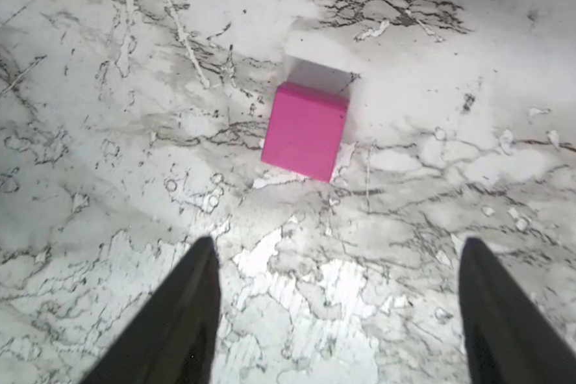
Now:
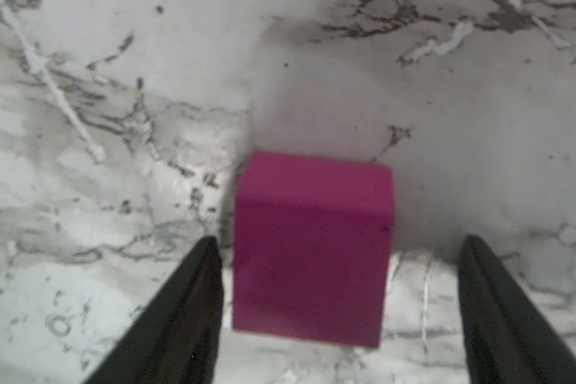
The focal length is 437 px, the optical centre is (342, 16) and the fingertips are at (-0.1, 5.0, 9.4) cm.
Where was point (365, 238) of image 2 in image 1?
[333, 117]
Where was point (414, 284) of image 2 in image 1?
[361, 161]
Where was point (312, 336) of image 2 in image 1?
[306, 182]
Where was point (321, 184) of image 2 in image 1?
[314, 94]
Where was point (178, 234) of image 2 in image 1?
[241, 130]
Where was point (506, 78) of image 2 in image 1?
[405, 48]
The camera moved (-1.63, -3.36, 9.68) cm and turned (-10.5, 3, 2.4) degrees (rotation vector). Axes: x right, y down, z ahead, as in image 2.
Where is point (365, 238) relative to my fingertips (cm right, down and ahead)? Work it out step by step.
Same point in image 1: (333, 117)
Lens distortion: small
Without the rotation = (333, 117) rotated by (10.5, -3, -2.4) degrees = (313, 36)
Shift in y = 36 - 238 = -202 px
Pixels from centre = 36 - 16 = 20 px
Depth = (focal length * move down - pixels from centre * move ahead) / shift = (437 * (-3.36) - 20 * 9.68) / (-202) = (-1468.32 - 193.6) / (-202) = -1661.92 / (-202) = 8.2 cm
Right of the camera: about 0.4 cm
Down from the camera: about 3.9 cm
From the fingertips = (right, down, depth) - fingertips = (0.4, 3.9, 8.2) - (-0.1, 5.0, 9.4) = (0.5, -1.1, -1.2) cm
Between the fingers? maybe
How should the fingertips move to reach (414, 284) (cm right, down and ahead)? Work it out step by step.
Same point in image 1: (361, 161)
Lens distortion: small
Without the rotation = (361, 161) rotated by (10.5, -3, -2.4) degrees = (342, 76)
Shift in y = 76 - 284 = -208 px
Pixels from centre = 76 - 16 = 60 px
Depth = (focal length * move down - pixels from centre * move ahead) / shift = (437 * (-3.36) - 60 * 9.68) / (-208) = (-1468.32 - 580.8) / (-208) = -2049.12 / (-208) = 9.9 cm
Right of the camera: about 1.6 cm
Down from the camera: about 5.7 cm
From the fingertips = (right, down, depth) - fingertips = (1.6, 5.7, 9.9) - (-0.1, 5.0, 9.4) = (1.7, 0.7, 0.5) cm
Between the fingers? yes
